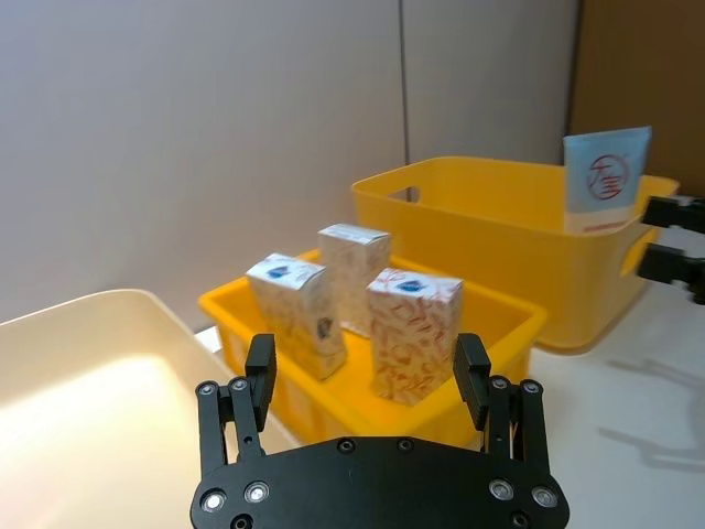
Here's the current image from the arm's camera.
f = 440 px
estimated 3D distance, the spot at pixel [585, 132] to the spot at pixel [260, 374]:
34 in
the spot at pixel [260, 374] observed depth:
7 in
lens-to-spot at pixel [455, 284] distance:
12 in
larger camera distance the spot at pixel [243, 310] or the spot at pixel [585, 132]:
the spot at pixel [585, 132]
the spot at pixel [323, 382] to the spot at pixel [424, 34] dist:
18 in
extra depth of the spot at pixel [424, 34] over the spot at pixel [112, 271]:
6 in
